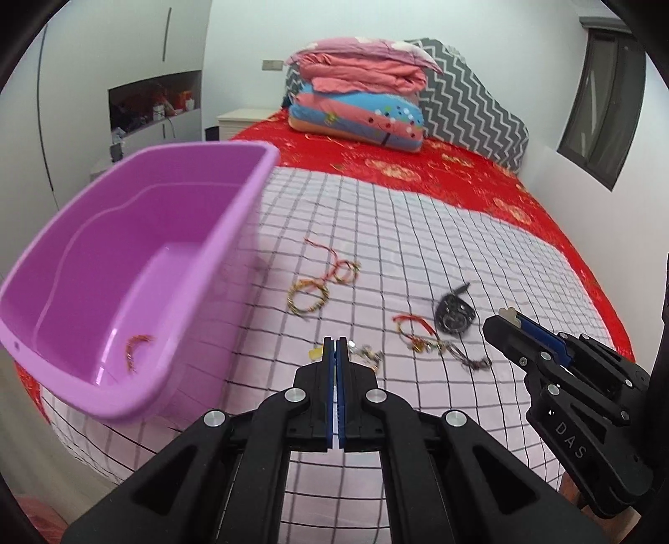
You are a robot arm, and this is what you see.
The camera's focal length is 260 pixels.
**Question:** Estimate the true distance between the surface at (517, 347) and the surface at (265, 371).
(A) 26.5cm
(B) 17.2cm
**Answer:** (A)

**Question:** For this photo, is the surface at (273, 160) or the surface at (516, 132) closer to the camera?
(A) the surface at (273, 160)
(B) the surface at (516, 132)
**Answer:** (A)

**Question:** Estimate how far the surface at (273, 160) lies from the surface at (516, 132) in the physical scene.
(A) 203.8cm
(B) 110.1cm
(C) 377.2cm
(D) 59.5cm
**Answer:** (A)

